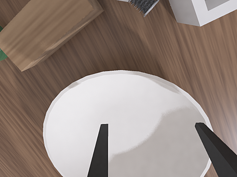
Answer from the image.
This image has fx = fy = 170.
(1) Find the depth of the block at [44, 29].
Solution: Depth: 0.128 m.
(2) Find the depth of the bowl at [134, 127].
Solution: Depth: 0.192 m.
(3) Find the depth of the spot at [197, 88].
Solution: Depth: 0.169 m.
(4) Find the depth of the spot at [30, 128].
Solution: Depth: 0.218 m.
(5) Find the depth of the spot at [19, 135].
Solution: Depth: 0.225 m.
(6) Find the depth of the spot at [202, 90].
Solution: Depth: 0.169 m.
